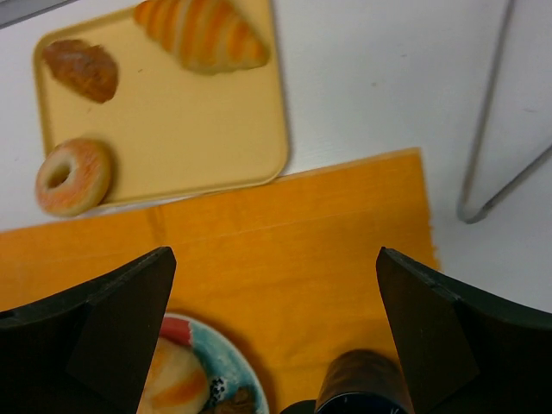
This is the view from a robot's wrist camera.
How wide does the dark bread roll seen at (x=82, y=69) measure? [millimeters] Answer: 56 mm
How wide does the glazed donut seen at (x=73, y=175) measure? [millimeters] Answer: 87 mm
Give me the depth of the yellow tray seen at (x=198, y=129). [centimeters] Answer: 37.7 cm
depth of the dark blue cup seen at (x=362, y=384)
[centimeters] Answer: 26.7 cm
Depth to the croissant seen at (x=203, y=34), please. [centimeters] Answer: 32.6 cm
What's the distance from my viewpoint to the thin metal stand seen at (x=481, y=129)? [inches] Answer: 12.1 in
